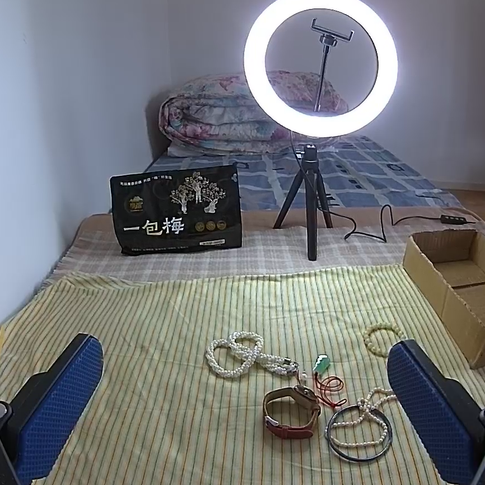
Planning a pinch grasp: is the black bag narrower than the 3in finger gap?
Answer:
no
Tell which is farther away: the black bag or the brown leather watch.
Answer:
the black bag
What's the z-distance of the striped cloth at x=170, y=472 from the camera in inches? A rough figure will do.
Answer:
about 11in
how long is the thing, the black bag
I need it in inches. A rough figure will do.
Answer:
about 9in
